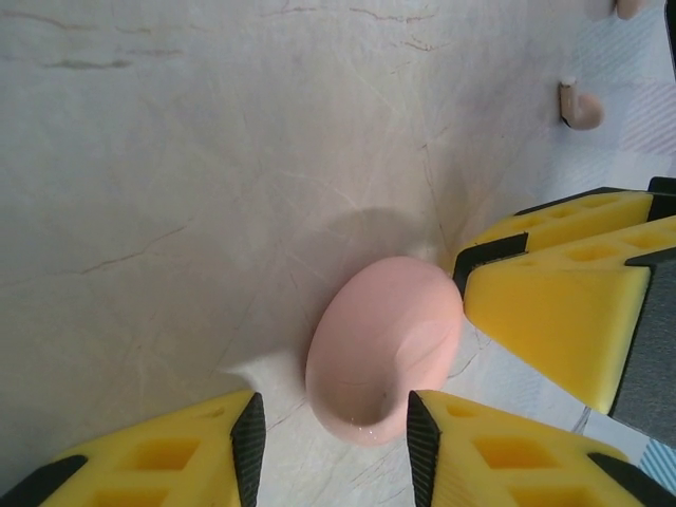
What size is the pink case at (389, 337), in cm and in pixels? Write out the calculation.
Real size ≈ 4.7 cm
Opposite edges: (337, 437), (429, 263)
Size in the image = √((429 - 337)² + (437 - 263)²) = 197 px
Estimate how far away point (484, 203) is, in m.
0.148
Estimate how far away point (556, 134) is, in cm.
18.0
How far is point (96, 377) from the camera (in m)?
0.065
